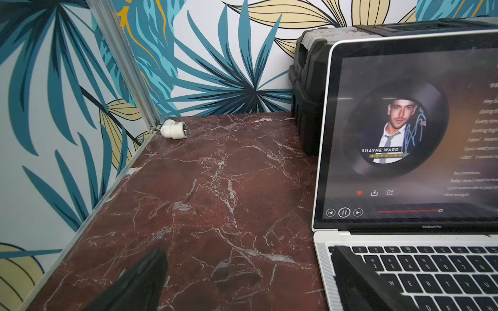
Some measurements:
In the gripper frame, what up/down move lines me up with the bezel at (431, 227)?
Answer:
The up/down move of the end effector in its own frame that lines it up with the bezel at (431, 227) is 90 mm down.
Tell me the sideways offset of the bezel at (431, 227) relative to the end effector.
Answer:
234 mm to the right to line up with the bezel at (431, 227).
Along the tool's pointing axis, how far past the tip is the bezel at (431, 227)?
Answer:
Approx. 97 mm.
